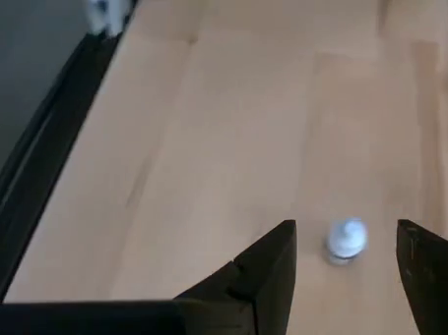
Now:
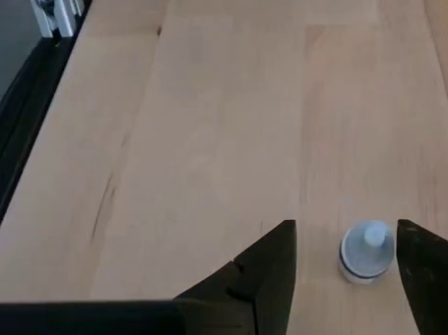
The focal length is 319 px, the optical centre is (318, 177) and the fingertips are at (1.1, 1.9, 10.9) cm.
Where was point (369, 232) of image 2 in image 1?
[349, 225]
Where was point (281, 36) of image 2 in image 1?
[297, 60]
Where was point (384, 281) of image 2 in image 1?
[357, 264]
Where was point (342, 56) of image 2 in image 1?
[344, 84]
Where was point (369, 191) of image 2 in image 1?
[352, 196]
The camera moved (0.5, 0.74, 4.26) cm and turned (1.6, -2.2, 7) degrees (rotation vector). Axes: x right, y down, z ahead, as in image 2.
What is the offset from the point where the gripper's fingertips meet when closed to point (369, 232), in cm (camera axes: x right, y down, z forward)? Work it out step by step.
Same point in image 1: (349, 225)
Lens distortion: small
Without the rotation = (349, 225) rotated by (-1.6, 2.2, -7) degrees = (368, 229)
Shift in y = 229 - 232 = -3 px, too small to triangulate
Depth ≈ 10.1 cm
Right of the camera = (x - centre x) × depth / focal length = (369 - 318) × 10.1 / 319 = 1.6 cm
Down from the camera = (y - centre y) × depth / focal length = (232 - 177) × 10.1 / 319 = 1.7 cm
From the fingertips = (right, down, depth) - fingertips = (1.6, 1.7, 10.1) - (1.1, 1.9, 10.9) = (0.5, -0.2, -0.8) cm
Would closing now pinch that exact spot? yes
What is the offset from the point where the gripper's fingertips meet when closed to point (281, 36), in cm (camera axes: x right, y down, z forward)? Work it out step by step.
Same point in image 1: (297, 60)
Lens distortion: small
Without the rotation = (297, 60) rotated by (-1.6, 2.2, -7) degrees = (296, 73)
Shift in y = 73 - 36 = 37 px
Pixels from centre = 73 - 177 = -104 px
Depth = (focal length × move down - pixels from centre × move ahead) / shift = (319 × 0.74 - (-104) × 4.26) / 37 = (236.06 - (-443.04)) / 37 = 679.1 / 37 = 18.4 cm
Right of the camera = (x - centre x) × depth / focal length = (281 - 318) × 18.4 / 319 = -2.1 cm
Down from the camera = (y - centre y) × depth / focal length = (36 - 177) × 18.4 / 319 = -8.1 cm
From the fingertips = (right, down, depth) - fingertips = (-2.1, -8.1, 18.4) - (1.1, 1.9, 10.9) = (-3.2, -10.0, 7.5) cm
Would closing now pinch that exact spot? no
